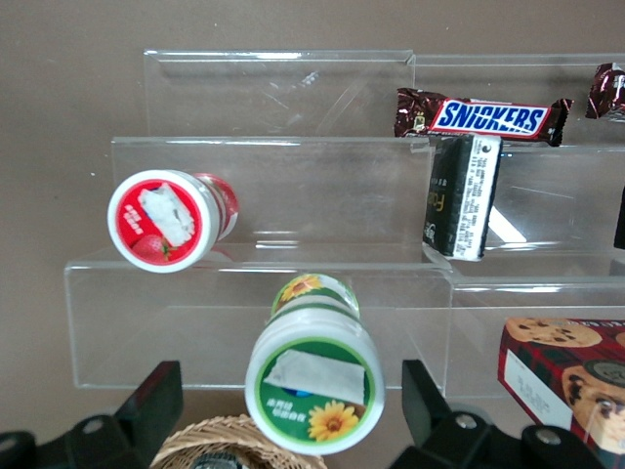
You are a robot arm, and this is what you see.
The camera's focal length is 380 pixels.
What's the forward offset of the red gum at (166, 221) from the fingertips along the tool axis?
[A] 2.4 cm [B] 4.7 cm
[B] 4.7 cm

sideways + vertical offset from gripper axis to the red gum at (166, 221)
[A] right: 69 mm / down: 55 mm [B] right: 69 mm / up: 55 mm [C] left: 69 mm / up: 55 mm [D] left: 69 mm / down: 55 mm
[C] left: 69 mm / up: 55 mm

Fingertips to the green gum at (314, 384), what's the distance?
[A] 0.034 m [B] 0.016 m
[B] 0.016 m

